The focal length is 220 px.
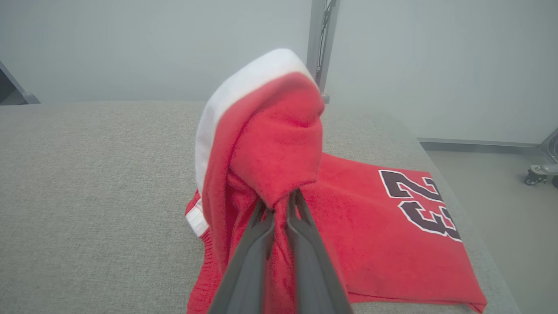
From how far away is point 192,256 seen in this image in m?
0.206

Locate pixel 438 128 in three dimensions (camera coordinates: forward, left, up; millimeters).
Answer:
(787, -596, 172)

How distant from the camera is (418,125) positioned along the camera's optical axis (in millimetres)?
783

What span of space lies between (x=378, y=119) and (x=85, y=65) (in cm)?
86.1

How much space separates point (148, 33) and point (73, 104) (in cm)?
31.3

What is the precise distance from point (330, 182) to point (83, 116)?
436mm

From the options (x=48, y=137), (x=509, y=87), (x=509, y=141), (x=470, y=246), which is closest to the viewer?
(x=470, y=246)

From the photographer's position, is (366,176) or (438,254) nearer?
(438,254)

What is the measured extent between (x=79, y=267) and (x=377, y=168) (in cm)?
33.8

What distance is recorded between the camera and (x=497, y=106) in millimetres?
707

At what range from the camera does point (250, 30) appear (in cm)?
57.7

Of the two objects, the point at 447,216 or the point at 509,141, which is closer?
the point at 447,216

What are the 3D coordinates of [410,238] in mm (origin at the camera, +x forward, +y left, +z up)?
(200, -124, -61)

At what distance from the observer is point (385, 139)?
1.196 ft

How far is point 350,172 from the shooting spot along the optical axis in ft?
0.855

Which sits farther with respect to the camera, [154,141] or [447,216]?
[154,141]

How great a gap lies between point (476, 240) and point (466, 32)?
64.3 cm

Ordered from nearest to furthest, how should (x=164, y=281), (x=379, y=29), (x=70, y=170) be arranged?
(x=164, y=281)
(x=70, y=170)
(x=379, y=29)

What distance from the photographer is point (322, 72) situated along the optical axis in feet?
2.157

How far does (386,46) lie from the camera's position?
60.0 centimetres

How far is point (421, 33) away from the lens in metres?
0.571

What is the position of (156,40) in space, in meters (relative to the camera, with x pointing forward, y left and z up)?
(0.594, 0.345, 0.378)
